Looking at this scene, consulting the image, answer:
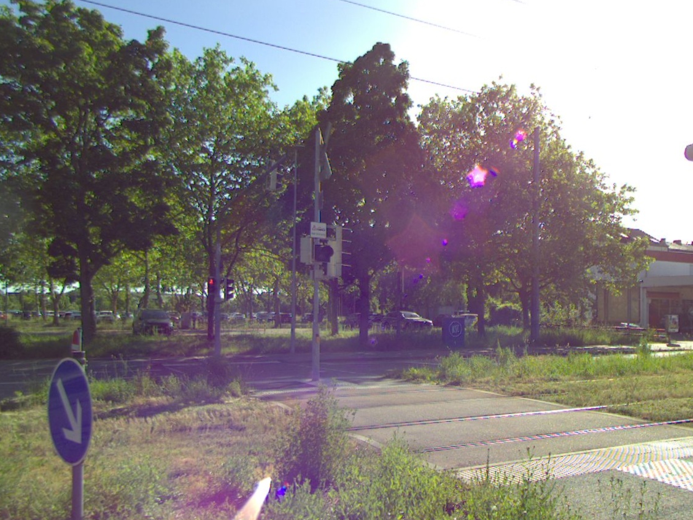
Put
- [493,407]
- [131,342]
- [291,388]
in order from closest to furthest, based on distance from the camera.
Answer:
[493,407], [291,388], [131,342]

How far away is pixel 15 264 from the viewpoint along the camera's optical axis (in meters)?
23.5

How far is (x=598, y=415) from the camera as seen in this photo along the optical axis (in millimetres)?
8247

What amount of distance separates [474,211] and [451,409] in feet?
73.6

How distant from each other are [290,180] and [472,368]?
66.6 ft

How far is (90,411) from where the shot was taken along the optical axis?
8.97 metres

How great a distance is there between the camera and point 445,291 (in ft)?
215

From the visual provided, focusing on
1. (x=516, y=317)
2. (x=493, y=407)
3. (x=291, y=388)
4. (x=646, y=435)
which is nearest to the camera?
(x=646, y=435)

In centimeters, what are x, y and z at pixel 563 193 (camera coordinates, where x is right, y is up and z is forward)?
(1359, 401, 3712)

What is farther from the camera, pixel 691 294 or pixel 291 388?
pixel 691 294

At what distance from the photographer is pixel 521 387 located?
11153 millimetres

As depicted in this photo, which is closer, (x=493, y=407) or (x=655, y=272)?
(x=493, y=407)

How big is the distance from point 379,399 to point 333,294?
28.5 meters

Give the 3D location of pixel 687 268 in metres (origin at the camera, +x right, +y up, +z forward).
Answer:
(33.84, -0.73, 57.55)

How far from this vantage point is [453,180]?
1341 inches

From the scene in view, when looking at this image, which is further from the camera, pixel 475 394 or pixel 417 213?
pixel 417 213

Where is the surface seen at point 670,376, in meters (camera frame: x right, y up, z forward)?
(7.27, -2.49, 12.88)

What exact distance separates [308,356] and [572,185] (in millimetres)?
23576

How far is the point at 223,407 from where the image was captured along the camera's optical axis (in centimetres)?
884

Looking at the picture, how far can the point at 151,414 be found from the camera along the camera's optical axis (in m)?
8.46

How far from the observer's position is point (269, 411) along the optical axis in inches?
325

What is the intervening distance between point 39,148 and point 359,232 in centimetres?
1293

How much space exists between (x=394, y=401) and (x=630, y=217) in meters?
39.4
